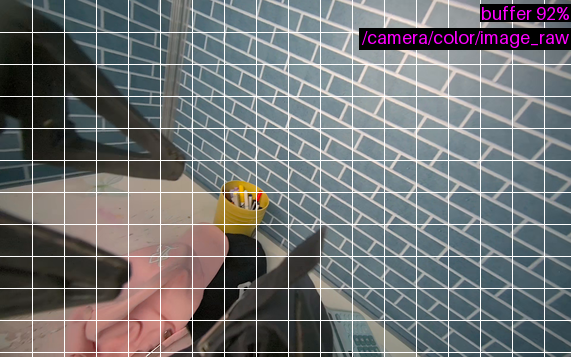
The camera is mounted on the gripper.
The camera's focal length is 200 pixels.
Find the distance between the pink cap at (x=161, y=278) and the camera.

Approx. 28.9 centimeters

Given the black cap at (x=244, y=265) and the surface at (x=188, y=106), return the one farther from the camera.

The surface at (x=188, y=106)

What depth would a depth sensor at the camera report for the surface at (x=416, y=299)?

Approx. 51.1 centimeters

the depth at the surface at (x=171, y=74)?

Approx. 67.2 centimeters

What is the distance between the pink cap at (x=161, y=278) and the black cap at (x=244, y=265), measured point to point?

Approx. 14.8 centimeters

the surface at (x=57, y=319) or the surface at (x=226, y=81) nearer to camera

The surface at (x=57, y=319)

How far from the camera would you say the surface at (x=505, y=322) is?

Approx. 43.2 centimeters

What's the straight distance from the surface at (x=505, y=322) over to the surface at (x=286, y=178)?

Approx. 58.4 centimeters

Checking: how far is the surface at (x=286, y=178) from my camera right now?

Approx. 59.8 centimeters

